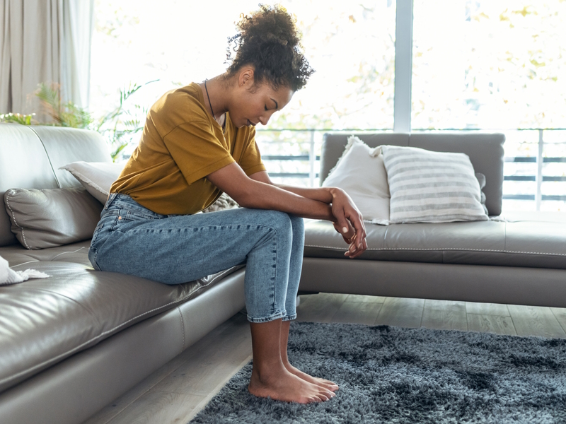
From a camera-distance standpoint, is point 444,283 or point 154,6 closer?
point 444,283

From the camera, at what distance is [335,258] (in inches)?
90.2

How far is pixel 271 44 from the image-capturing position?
1.43 metres

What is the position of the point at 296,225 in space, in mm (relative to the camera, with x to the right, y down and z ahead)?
(40, 38, 1534)

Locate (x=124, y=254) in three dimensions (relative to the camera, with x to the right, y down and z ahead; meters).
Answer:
(-0.42, 0.11, 1.42)

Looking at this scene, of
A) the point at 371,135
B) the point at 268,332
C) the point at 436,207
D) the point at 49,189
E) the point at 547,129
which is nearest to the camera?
the point at 268,332

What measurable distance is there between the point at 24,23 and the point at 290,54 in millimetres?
3545

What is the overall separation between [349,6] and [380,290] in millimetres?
3078

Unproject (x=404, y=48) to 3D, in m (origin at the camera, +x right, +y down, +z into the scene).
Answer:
(0.81, -1.09, 3.56)

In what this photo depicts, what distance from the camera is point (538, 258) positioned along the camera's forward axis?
6.71 ft

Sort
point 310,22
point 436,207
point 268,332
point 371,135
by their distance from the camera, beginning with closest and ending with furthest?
1. point 268,332
2. point 436,207
3. point 371,135
4. point 310,22

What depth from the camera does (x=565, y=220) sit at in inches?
99.8

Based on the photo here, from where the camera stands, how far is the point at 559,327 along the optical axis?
222 centimetres

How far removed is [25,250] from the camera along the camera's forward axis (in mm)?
1851

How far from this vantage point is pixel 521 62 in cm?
411

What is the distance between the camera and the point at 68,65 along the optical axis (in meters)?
4.20

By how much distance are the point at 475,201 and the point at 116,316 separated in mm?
1762

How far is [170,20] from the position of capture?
4831 millimetres

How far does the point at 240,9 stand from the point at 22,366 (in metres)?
4.16

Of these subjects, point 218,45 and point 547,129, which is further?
point 218,45

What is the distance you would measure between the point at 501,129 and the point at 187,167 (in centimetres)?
309

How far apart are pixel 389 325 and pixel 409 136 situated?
1.11m

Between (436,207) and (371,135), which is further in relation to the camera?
(371,135)
